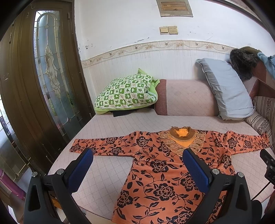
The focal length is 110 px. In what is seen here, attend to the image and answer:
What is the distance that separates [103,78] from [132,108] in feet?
2.190

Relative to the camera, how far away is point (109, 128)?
0.708m

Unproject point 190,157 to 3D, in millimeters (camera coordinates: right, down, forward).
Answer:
(52, 38, 90)

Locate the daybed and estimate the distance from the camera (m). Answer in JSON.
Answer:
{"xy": [110, 174], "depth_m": 0.399}

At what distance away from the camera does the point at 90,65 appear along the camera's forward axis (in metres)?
1.106

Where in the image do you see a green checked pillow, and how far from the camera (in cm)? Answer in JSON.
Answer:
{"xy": [125, 93], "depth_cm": 71.3}

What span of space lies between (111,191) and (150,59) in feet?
3.471

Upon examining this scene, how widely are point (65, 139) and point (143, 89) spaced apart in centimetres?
92.8

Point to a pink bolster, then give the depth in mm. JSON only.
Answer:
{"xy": [186, 98], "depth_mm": 715}

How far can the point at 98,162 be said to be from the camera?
46.1 centimetres

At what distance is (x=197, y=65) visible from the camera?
31.29 inches

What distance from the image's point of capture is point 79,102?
1.101 meters

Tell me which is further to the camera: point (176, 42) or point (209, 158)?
point (176, 42)

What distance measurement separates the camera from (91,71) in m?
1.149

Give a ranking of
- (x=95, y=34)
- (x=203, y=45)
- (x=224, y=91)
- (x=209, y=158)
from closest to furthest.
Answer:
(x=209, y=158) < (x=224, y=91) < (x=203, y=45) < (x=95, y=34)

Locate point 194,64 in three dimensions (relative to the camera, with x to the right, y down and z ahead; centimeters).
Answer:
(54.4, -51.1, 80.0)

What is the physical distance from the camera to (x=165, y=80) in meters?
0.906

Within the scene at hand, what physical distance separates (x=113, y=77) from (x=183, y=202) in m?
1.223

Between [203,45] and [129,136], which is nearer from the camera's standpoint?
[129,136]

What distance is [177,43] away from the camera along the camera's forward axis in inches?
29.45
